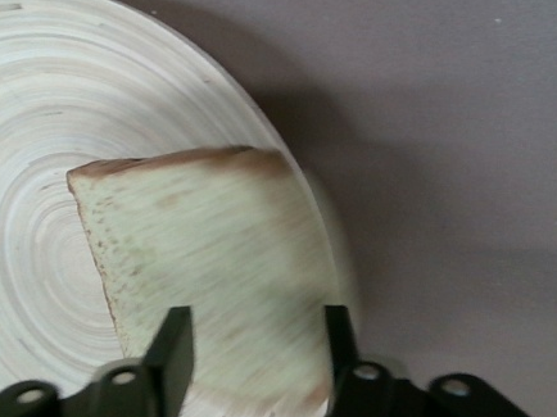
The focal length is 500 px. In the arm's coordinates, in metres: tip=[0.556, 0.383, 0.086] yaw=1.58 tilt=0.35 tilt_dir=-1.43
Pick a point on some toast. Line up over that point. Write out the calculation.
Toast: at (217, 244)
Spot straight below the gripper: (274, 309)
Offset right in the image ≈ -0.021 m
Offset up in the image ≈ 0.024 m
Image right, in the arm's axes = (cos(yaw), sin(yaw)) = (cos(1.58), sin(1.58)) = (-0.009, 1.000)
Image up, in the arm's axes = (-sin(yaw), cos(yaw)) = (-1.000, -0.009)
Move = offset right * image right + offset up * image up = -0.021 * (-0.009, 1.000) + 0.024 * (-1.000, -0.009) = (-0.024, -0.021) m
Target = tip + move = (0.556, 0.383) + (-0.024, -0.021) = (0.532, 0.362) m
Length of the move = sqrt((-0.024)^2 + (-0.021)^2) = 0.032 m
Lined up already (within 0.02 m)? 0.032 >= 0.02, so no
